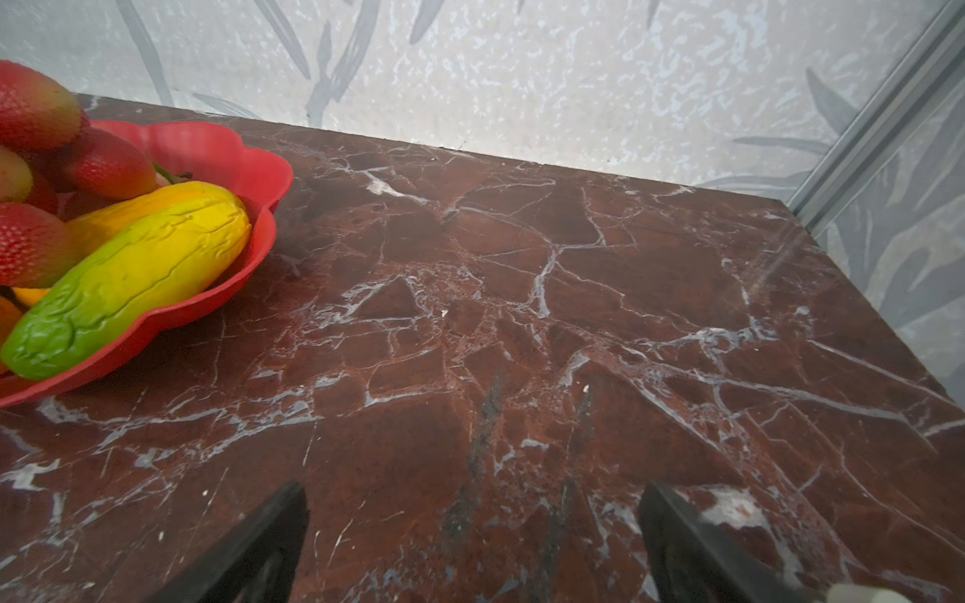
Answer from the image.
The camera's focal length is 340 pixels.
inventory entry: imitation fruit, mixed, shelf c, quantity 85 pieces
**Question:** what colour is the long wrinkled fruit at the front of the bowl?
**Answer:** it's mostly yellow, turning green at one end.

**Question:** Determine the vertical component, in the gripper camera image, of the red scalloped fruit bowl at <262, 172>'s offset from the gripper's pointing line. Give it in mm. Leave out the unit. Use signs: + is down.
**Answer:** -55

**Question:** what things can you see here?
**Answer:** there's a bowl holding several fruit-like items, a veined stone-look surface, a leaf-patterned wall and two blurry gripper tips.

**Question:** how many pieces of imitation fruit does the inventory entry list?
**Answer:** it lists 85 pieces.

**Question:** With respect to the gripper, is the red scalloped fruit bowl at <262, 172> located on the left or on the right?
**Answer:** left

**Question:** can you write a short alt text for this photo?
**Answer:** a bowl of fruit sits at the left of a marble-patterned surface, with dark gripper tips at the bottom edge.

